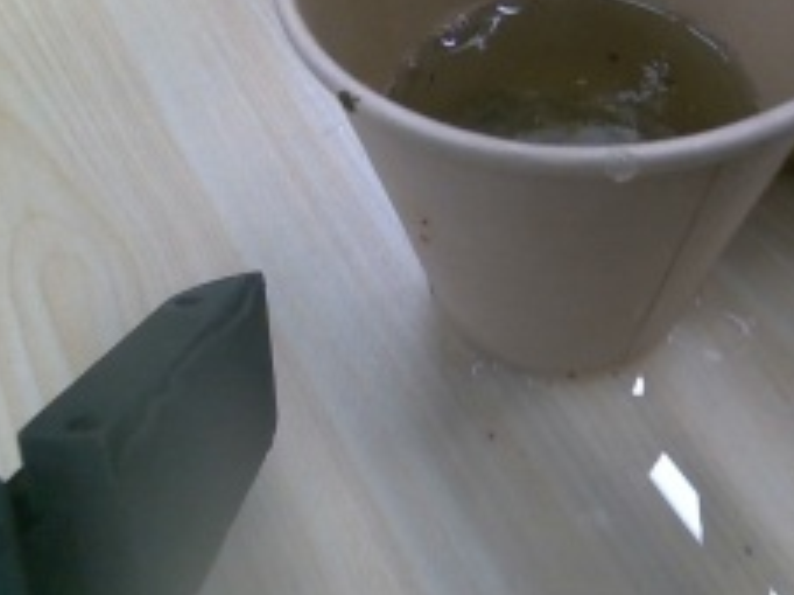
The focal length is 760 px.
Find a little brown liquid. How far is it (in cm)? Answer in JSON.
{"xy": [571, 64], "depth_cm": 13.4}
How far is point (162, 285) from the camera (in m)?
0.161
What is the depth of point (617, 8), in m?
0.134
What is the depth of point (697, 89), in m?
0.127
